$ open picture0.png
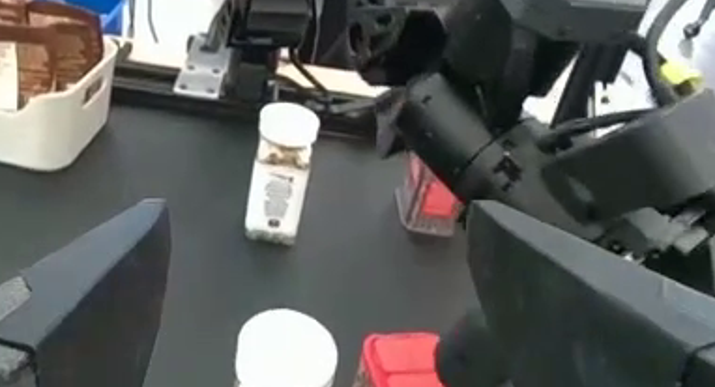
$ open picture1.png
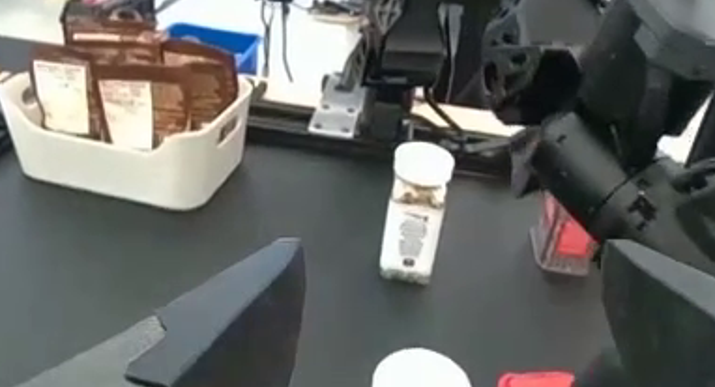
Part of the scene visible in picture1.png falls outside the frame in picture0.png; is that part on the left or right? left
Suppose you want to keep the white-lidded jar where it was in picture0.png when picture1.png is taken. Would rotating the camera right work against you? no
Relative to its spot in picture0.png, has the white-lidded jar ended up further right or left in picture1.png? right
